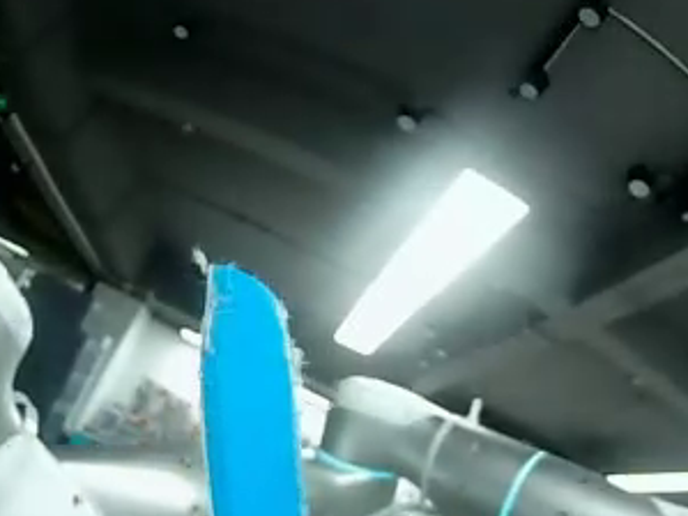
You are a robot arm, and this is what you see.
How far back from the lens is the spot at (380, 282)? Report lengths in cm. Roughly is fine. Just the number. 280
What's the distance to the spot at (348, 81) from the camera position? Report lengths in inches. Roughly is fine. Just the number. 109
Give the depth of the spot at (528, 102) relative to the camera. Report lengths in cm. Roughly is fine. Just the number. 235
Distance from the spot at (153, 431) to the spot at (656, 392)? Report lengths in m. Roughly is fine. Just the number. 5.99
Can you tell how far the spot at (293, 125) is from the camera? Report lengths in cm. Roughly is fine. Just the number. 326
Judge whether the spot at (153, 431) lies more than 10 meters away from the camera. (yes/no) no
